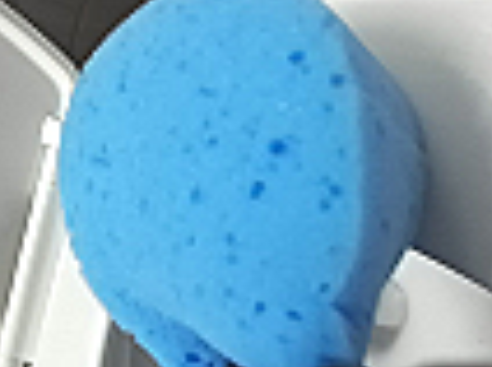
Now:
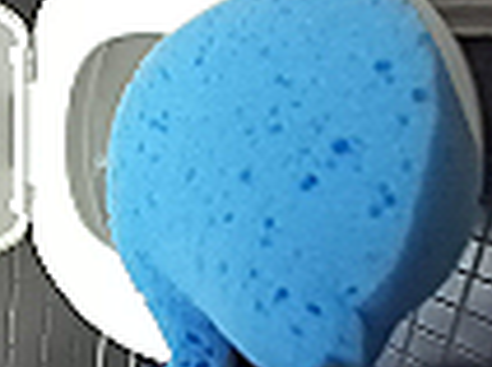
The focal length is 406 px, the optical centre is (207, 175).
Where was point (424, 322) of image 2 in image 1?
out of view
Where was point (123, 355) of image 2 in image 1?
out of view
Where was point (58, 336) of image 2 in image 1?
out of view
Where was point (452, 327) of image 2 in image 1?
out of view
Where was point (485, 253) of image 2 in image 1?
out of view
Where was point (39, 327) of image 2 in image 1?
out of view
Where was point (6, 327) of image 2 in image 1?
out of view
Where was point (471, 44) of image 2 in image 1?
out of view
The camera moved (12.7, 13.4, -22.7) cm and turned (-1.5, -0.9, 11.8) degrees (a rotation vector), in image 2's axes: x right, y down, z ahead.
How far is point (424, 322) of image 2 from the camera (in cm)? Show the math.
In image 1: out of view, so can't triangulate
Depth by eye ~ 60.1 cm
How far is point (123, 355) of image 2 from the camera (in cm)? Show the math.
In image 1: out of view, so can't triangulate
Depth by eye ~ 114.3 cm
